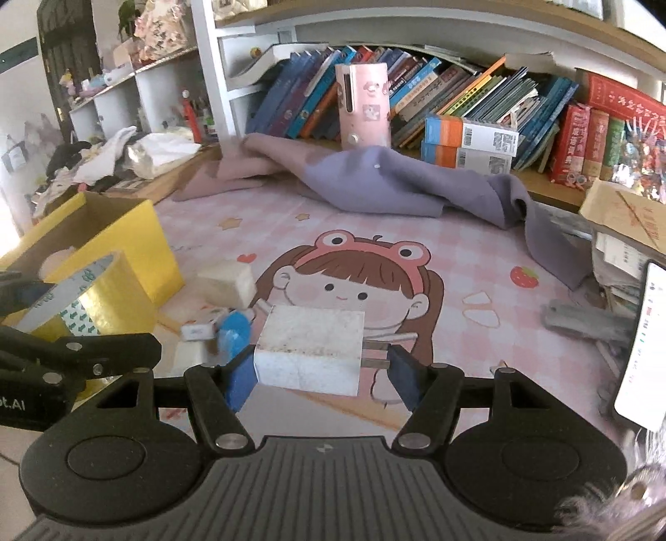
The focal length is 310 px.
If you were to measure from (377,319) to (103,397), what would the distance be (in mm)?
247

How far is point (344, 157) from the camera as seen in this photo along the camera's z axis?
0.41 metres

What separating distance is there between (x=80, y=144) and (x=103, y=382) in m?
1.19

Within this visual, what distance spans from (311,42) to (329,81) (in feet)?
0.52

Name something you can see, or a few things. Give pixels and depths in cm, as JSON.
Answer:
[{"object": "small white packet", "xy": [199, 331], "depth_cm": 24.6}, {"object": "pink cartoon mat", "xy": [479, 257], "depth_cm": 33.2}, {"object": "bookshelf", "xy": [458, 100], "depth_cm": 39.9}, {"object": "white charger", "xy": [310, 350], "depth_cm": 12.2}, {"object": "pale foam block", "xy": [226, 283], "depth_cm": 29.4}]

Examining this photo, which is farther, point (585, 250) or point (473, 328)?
point (585, 250)

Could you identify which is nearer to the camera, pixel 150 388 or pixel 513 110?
pixel 150 388

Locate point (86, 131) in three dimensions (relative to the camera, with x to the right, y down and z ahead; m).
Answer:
(-1.175, -0.725, 1.089)

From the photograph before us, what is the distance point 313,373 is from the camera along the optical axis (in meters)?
0.12

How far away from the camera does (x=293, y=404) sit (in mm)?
228

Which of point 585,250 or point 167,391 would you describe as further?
point 585,250

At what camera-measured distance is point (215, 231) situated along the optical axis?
1.419 feet

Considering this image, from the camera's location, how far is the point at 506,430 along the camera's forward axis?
54 mm

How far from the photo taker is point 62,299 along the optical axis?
140 mm

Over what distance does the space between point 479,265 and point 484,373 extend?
14.2cm

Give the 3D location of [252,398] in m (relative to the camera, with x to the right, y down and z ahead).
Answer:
(-0.056, 0.098, 0.234)

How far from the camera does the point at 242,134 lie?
24.72 inches

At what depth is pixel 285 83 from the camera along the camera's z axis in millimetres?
537
